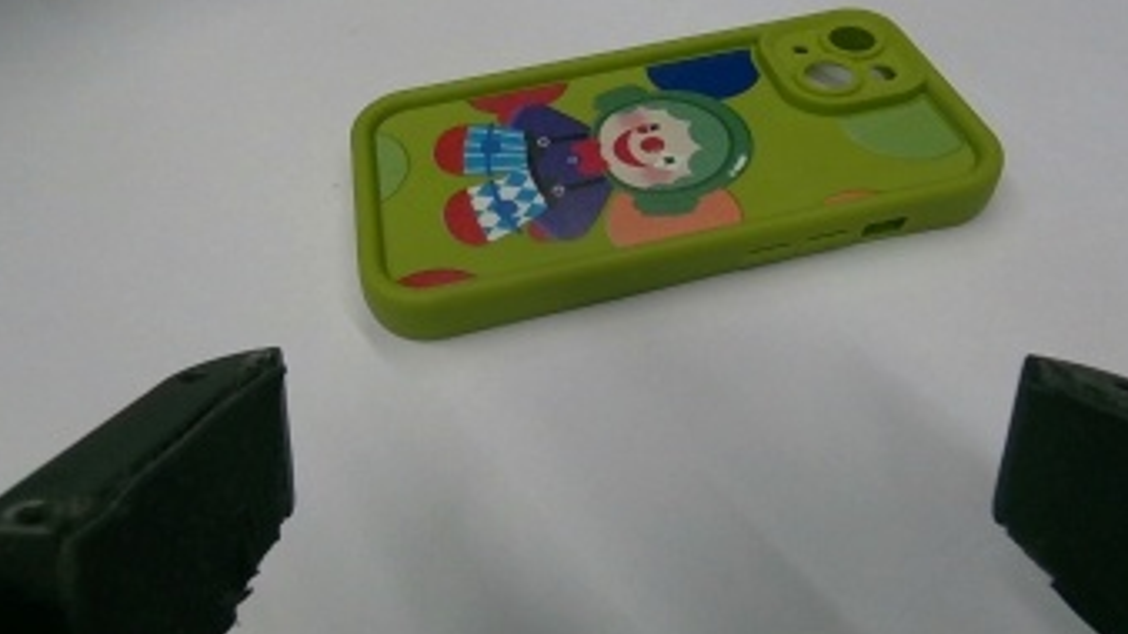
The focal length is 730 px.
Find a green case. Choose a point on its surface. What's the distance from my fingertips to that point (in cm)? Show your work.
Where the fingertips would meet: pixel (628, 359), depth ≈ 11.2 cm
Green case: pixel (592, 178), depth ≈ 17.2 cm
Forward = object depth - fingertip depth = 17.2 - 11.2 = 6.0 cm
Right of the fingertips ≈ -0.4 cm
Down from the fingertips ≈ -3.9 cm
Total distance = √(forward² + right² + down²) = √(6.0² + (-0.4)² + (-3.9)²) = 7.2 cm
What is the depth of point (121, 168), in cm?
20.5
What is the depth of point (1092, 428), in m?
0.07
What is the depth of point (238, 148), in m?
0.21
